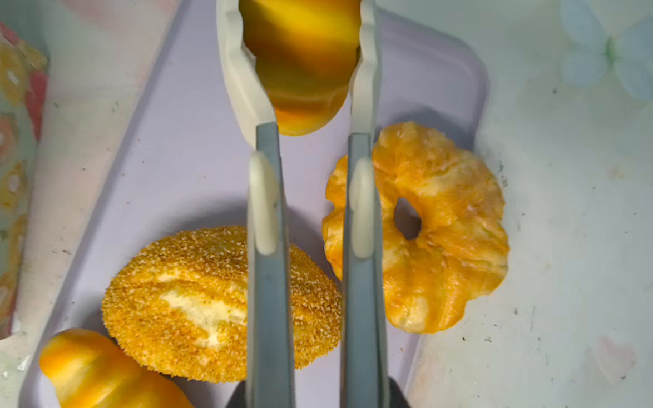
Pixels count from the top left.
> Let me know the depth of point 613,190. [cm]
34.1 cm.
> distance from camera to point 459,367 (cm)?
31.4 cm.
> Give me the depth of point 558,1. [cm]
35.1 cm.
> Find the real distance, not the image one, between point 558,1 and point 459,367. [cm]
32.1 cm.
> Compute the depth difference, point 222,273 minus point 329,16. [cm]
12.1 cm.
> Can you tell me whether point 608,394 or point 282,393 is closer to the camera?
Point 282,393.
